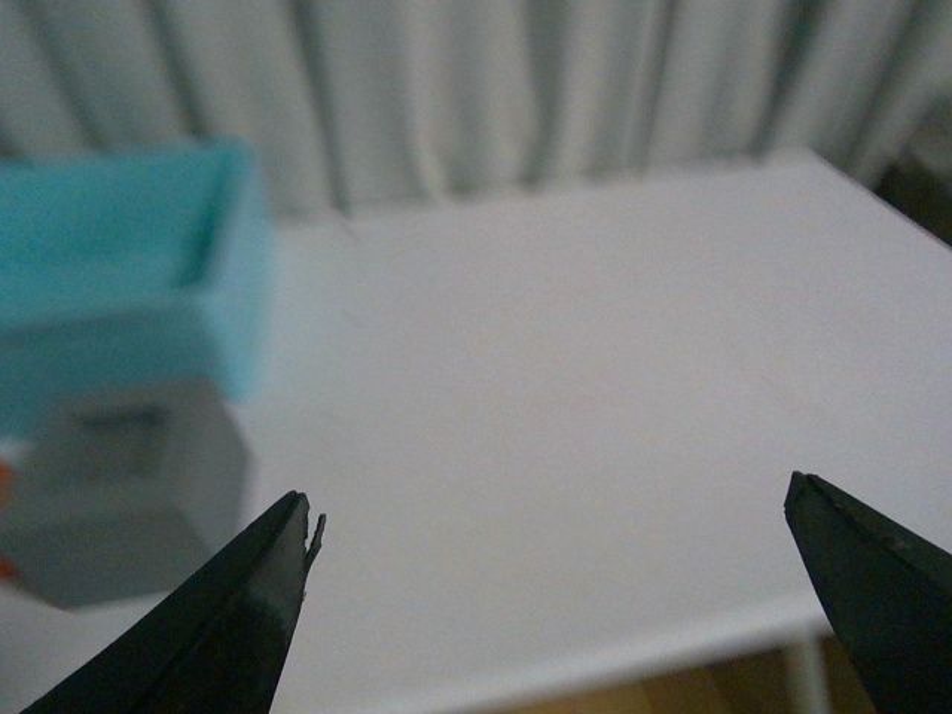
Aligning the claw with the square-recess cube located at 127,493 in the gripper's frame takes 18.4 cm left and 13.3 cm down.
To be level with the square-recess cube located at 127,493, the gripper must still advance 14.6 cm.
